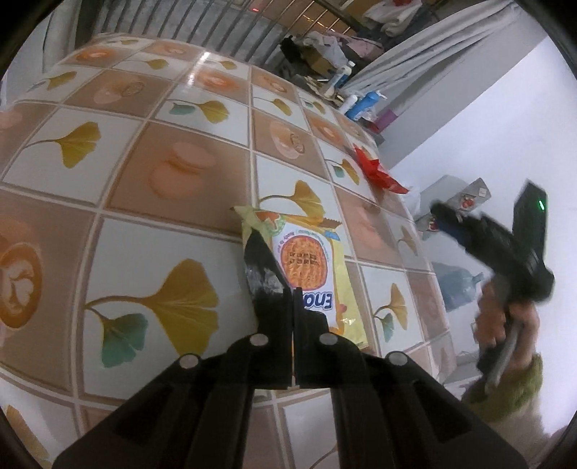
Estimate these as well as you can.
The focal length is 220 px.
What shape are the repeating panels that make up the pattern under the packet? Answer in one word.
Square
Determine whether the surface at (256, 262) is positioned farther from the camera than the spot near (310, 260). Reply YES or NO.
NO
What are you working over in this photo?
A table with a leaf-patterned cover
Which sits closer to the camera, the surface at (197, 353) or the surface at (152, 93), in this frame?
The surface at (197, 353)
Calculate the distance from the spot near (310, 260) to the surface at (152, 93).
About 224 mm
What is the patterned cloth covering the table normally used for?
It is used to cover and protect a table.
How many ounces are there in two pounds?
32 ounces
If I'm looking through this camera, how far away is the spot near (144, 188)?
About 115 mm
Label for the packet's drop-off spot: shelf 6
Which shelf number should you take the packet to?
You should take the packet to shelf 6.
